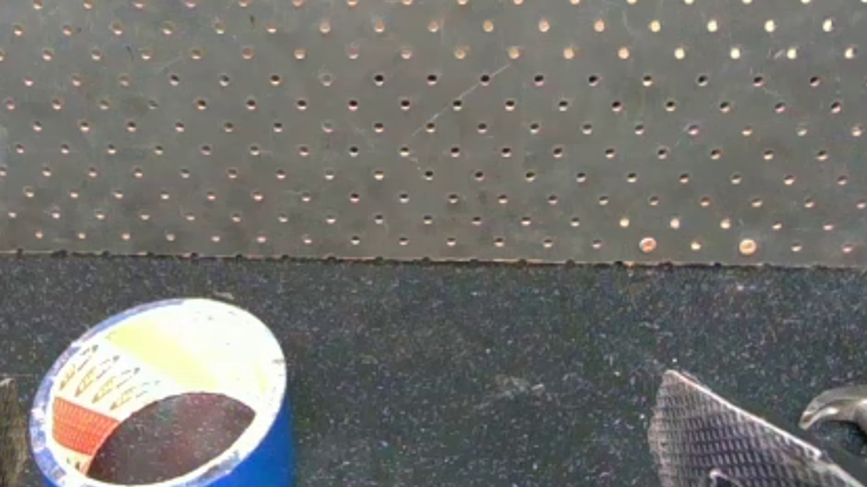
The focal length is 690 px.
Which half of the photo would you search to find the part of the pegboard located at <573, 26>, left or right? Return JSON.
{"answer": "right"}
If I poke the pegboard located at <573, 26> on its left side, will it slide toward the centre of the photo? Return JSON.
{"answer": "no"}
